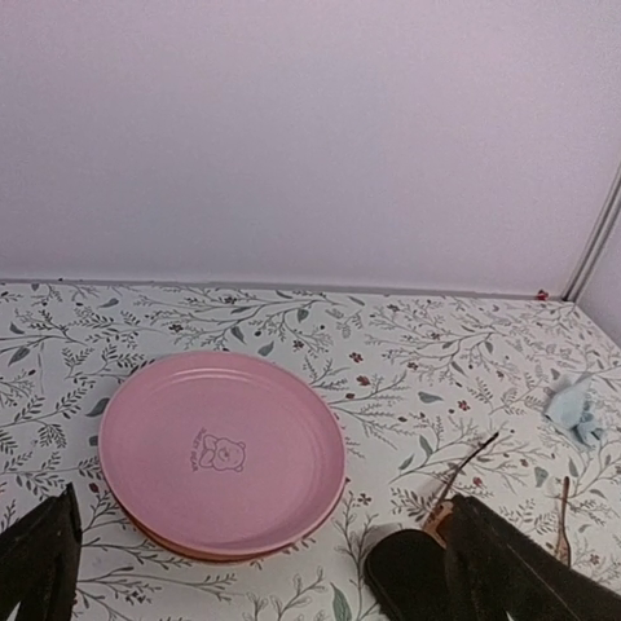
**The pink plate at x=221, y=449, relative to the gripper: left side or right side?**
left

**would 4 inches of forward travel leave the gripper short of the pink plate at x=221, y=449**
yes

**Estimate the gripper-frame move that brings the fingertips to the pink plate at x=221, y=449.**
1.3 inches left / 6.8 inches down / 8.0 inches forward

